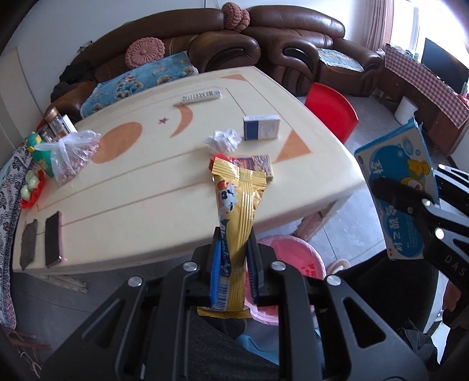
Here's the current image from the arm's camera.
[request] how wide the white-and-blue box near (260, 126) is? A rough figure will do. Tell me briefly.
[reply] The white-and-blue box near (260, 126) is approximately 0.09 m in width.
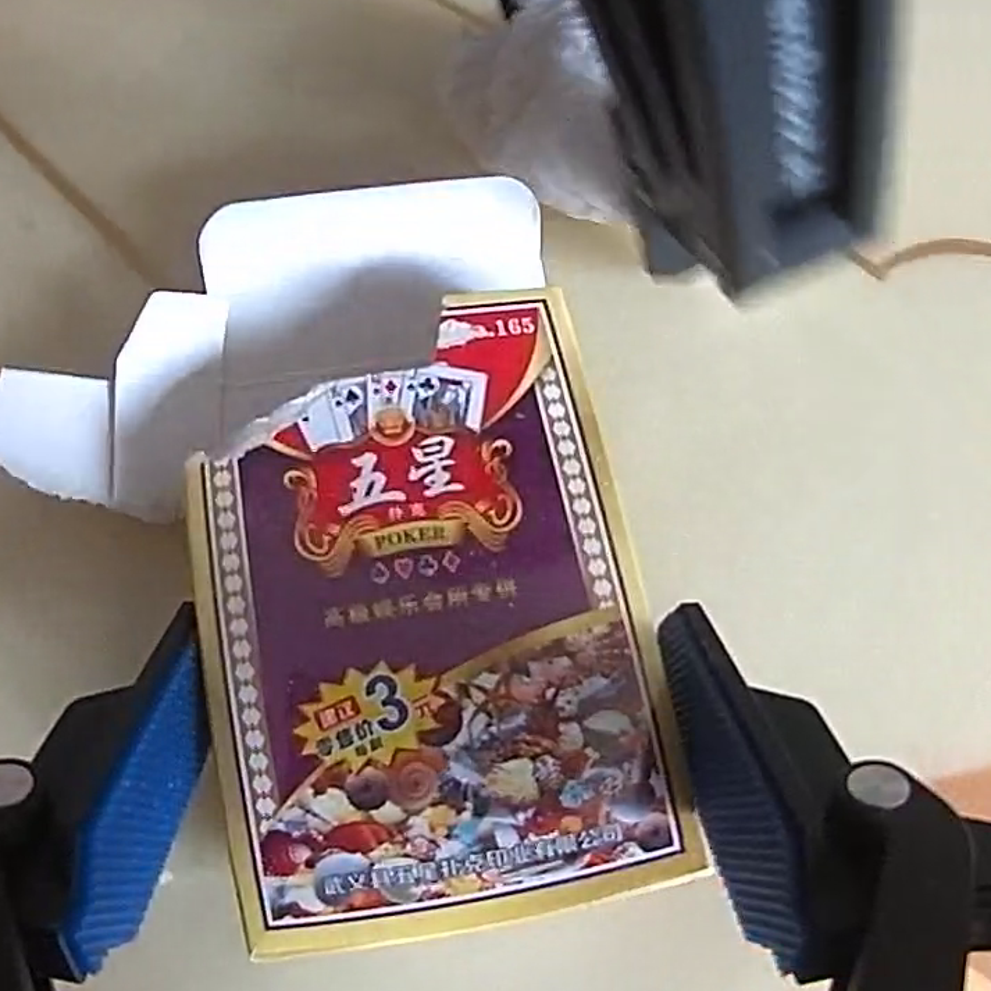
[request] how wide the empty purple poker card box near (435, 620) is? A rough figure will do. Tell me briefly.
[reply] The empty purple poker card box near (435, 620) is approximately 0.05 m in width.
